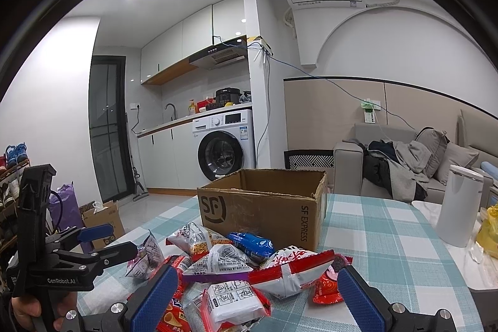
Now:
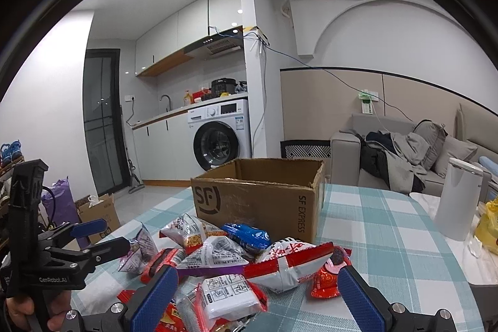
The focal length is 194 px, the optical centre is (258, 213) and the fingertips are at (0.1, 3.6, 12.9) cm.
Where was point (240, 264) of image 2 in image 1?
[244, 271]
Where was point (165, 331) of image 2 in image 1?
out of view
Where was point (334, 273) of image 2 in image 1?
[335, 280]
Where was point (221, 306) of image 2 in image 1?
[226, 310]
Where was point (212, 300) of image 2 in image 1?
[218, 305]
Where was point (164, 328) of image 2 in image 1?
[171, 330]
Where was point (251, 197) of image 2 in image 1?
[255, 207]
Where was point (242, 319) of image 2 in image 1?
[246, 324]
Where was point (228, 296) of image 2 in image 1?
[233, 300]
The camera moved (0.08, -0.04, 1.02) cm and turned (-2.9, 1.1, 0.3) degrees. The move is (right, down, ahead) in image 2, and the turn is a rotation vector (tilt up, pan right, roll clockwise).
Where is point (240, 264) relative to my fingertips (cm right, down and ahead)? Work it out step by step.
Match in image 1: (244, 271)
Lens distortion: small
Without the rotation = (244, 271) rotated by (2.9, -1.1, -0.3) degrees = (241, 261)
Parallax in y = 261 - 264 = -3 px, too small to triangulate
Depth ~ 20.7 cm
Right of the camera ~ -2.0 cm
Down from the camera ~ 5.6 cm
Offset = (right, down, depth) - fingertips = (-2.0, 5.6, 20.7) - (0.1, 3.6, 12.9) = (-2.1, 2.0, 7.8) cm
Is that point where the fingertips would close? no
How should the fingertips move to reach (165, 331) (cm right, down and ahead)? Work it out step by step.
Match in image 1: out of view, so can't triangulate
Depth ~ 12.6 cm
Right of the camera ~ -7.8 cm
Down from the camera ~ 9.8 cm
Offset = (right, down, depth) - fingertips = (-7.8, 9.8, 12.6) - (0.1, 3.6, 12.9) = (-7.9, 6.2, -0.3) cm
Is that point where the fingertips would close? no
